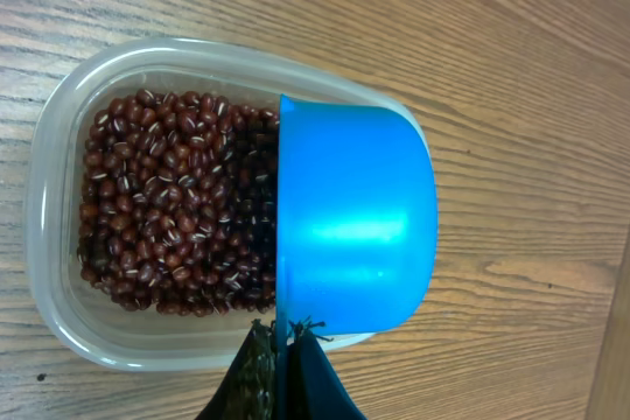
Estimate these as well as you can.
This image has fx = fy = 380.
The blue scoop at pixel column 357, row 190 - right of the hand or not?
Yep
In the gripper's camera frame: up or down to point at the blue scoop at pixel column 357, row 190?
Up
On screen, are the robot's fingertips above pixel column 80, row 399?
Yep
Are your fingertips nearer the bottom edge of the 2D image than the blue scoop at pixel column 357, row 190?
Yep
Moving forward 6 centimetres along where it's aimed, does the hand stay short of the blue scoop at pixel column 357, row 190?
Nope
